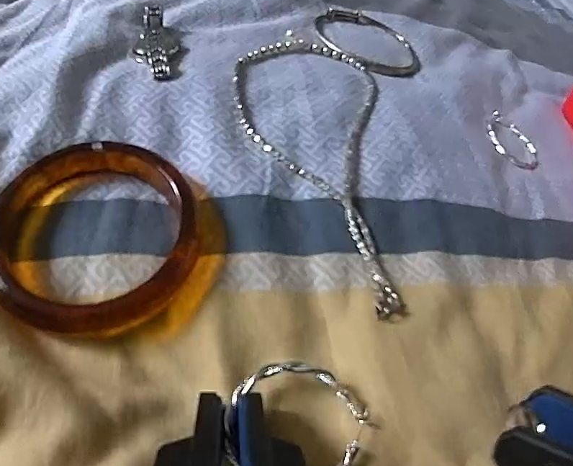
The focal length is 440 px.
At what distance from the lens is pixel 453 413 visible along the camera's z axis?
129 mm

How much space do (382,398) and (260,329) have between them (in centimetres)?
4.4

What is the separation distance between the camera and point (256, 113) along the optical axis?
7.46 inches

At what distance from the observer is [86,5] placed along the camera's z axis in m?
0.221

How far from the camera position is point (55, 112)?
163 mm

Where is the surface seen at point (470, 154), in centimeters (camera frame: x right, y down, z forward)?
(9.6, -4.2, 21.4)

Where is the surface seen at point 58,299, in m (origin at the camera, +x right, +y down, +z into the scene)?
(-0.070, 0.019, 0.123)

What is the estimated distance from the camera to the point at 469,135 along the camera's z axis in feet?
0.738

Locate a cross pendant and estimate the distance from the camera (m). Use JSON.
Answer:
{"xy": [160, 43], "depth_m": 0.208}

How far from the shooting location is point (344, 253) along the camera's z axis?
0.157m

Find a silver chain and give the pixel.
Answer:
[346,178]

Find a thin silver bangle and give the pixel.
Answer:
(371,39)

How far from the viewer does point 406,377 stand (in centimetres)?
13.4

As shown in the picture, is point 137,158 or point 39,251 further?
point 137,158

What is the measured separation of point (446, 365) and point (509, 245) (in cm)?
7.5

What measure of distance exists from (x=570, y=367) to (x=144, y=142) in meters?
0.199

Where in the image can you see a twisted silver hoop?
[327, 392]

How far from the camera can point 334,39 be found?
0.248 metres

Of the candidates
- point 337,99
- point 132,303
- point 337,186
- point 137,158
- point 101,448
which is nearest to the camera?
point 101,448

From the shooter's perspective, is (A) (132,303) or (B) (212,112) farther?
(B) (212,112)

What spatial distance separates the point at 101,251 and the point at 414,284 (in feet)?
0.362

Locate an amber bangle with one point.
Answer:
[101, 252]
